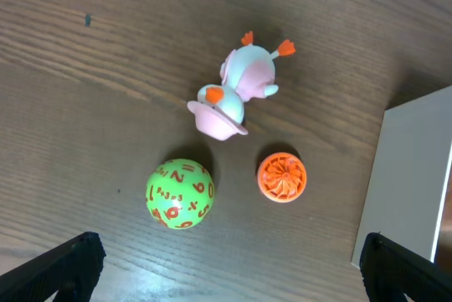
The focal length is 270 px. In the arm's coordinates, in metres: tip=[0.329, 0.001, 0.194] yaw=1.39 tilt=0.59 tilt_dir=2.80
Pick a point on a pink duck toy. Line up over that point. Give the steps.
Pink duck toy: at (248, 67)
Going straight down, the gripper lands at: (207, 210)
Gap right in the picture: about 0.038 m
Gap up in the picture: about 0.137 m
Picture right, in the arm's axes = (cos(yaw), sin(yaw)) = (cos(1.39), sin(1.39)) = (0.180, 0.984)
Picture up, in the arm's axes = (-sin(yaw), cos(yaw)) = (-0.984, 0.180)
Move = gap right * picture right + gap up * picture up = 0.038 * (0.180, 0.984) + 0.137 * (-0.984, 0.180) = (-0.128, 0.062) m
Target = tip + move = (0.329, 0.001) + (-0.128, 0.062) = (0.201, 0.063) m
Length of the move = sqrt((-0.128)^2 + 0.062^2) = 0.142 m
Lined up before the move (within 0.02 m)? 0.142 >= 0.02, so no
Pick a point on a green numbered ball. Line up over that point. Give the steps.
Green numbered ball: at (179, 192)
Going straight down, the gripper lands at: (207, 210)
Gap right in the picture: about -0.024 m
Gap up in the picture: about 0.016 m
Picture right, in the arm's axes = (cos(yaw), sin(yaw)) = (cos(1.39), sin(1.39)) = (0.180, 0.984)
Picture up, in the arm's axes = (-sin(yaw), cos(yaw)) = (-0.984, 0.180)
Move = gap right * picture right + gap up * picture up = -0.024 * (0.180, 0.984) + 0.016 * (-0.984, 0.180) = (-0.020, -0.021) m
Target = tip + move = (0.329, 0.001) + (-0.020, -0.021) = (0.309, -0.020) m
Length of the move = sqrt((-0.020)^2 + (-0.021)^2) = 0.029 m
Lined up before the move (within 0.02 m)? 0.029 >= 0.02, so no
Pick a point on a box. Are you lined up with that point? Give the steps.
Box: at (421, 125)
Going straight down, the gripper lands at: (207, 210)
Gap right in the picture: about 0.203 m
Gap up in the picture: about 0.080 m
Picture right, in the arm's axes = (cos(yaw), sin(yaw)) = (cos(1.39), sin(1.39)) = (0.180, 0.984)
Picture up, in the arm's axes = (-sin(yaw), cos(yaw)) = (-0.984, 0.180)
Move = gap right * picture right + gap up * picture up = 0.203 * (0.180, 0.984) + 0.080 * (-0.984, 0.180) = (-0.042, 0.214) m
Target = tip + move = (0.329, 0.001) + (-0.042, 0.214) = (0.287, 0.215) m
Length of the move = sqrt((-0.042)^2 + 0.214^2) = 0.218 m
Lined up (within 0.02 m)? 0.218 >= 0.02, so no
